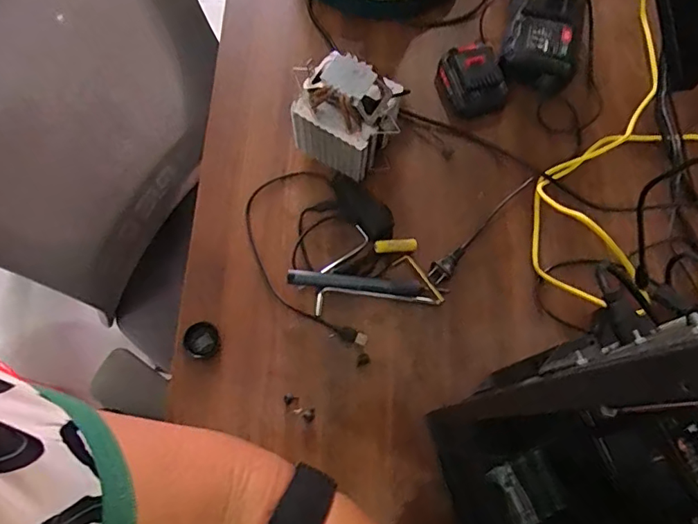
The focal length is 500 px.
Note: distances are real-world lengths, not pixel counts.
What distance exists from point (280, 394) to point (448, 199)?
1.044 ft

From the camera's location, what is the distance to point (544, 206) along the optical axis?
609 mm

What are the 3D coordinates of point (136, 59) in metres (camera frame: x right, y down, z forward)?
(-0.288, -0.274, 0.675)

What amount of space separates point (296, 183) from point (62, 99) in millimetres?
319

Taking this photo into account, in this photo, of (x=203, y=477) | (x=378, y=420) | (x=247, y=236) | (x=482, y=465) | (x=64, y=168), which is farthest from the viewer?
(x=64, y=168)

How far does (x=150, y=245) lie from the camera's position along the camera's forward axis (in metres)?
0.893

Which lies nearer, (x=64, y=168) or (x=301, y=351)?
(x=301, y=351)

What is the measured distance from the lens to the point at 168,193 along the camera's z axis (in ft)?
2.760

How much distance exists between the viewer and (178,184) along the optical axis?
0.843 meters

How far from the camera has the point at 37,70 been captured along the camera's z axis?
0.588 m

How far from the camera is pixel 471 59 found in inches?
25.14

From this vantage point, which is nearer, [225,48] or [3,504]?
[3,504]

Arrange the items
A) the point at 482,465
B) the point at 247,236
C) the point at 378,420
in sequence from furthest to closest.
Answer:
the point at 247,236, the point at 378,420, the point at 482,465

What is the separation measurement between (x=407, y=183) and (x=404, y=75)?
0.169 m

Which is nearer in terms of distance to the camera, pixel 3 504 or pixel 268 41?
pixel 3 504

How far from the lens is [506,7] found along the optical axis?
26.91 inches

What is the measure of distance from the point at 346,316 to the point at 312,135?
0.692 feet

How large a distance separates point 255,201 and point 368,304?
0.187 m

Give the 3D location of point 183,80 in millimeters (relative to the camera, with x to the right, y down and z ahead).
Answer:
(-244, -266, 735)

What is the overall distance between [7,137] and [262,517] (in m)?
0.600

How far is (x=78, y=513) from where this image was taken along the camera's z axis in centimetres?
17.1

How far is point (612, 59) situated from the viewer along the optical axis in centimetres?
69.5

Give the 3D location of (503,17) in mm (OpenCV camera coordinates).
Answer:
(213, -335, 686)
